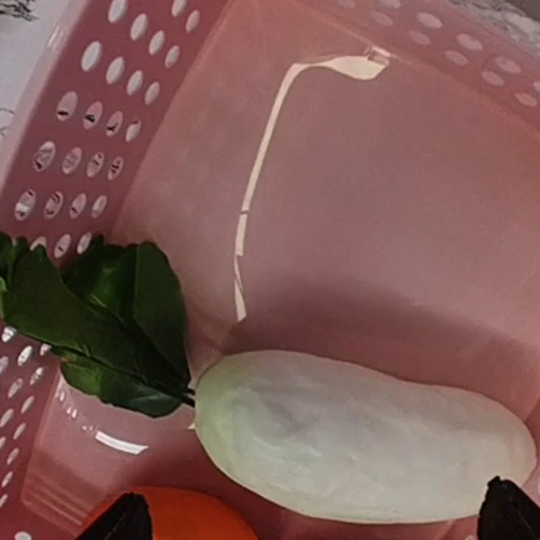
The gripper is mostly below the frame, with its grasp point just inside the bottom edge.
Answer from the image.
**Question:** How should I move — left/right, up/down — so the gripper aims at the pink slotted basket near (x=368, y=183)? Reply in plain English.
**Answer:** Roughly 2.3 cm right and 3.2 cm up.

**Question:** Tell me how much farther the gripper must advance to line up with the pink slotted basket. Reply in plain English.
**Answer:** Approx. 12.1 cm.

